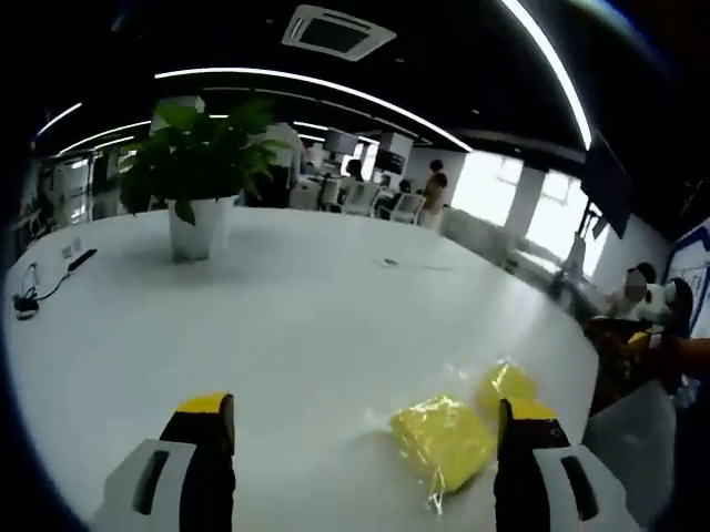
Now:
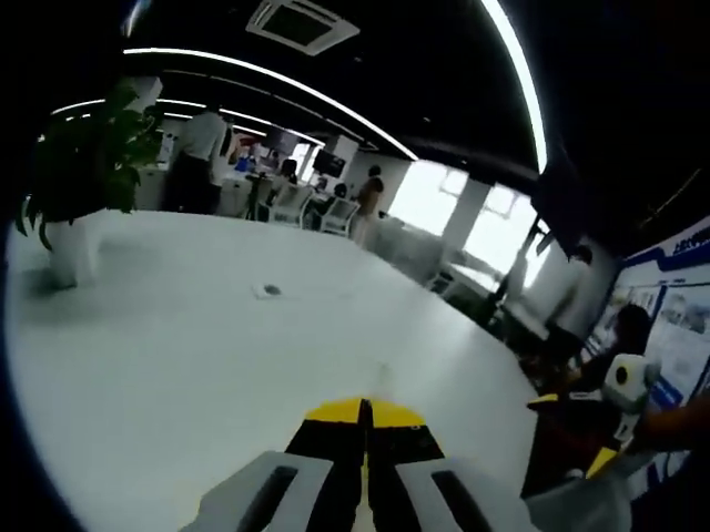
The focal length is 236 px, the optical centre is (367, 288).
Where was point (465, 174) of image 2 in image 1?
[520, 162]
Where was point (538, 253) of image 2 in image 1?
[595, 236]
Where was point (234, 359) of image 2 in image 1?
[387, 306]
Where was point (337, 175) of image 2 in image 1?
[399, 172]
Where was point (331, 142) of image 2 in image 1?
[385, 140]
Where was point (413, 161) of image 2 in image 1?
[468, 152]
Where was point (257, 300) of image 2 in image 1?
[381, 270]
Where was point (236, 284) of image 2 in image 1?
[362, 260]
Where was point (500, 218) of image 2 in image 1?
[558, 204]
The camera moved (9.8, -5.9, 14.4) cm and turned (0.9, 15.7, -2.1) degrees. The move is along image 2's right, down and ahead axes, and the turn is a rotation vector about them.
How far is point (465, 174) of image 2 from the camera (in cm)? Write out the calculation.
Same point in image 1: (520, 162)
Lens distortion: too large to triangulate
Depth by eye ≈ 442.8 cm
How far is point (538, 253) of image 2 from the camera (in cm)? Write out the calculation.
Same point in image 1: (595, 236)
Lens distortion: too large to triangulate
Depth by eye ≈ 149.6 cm
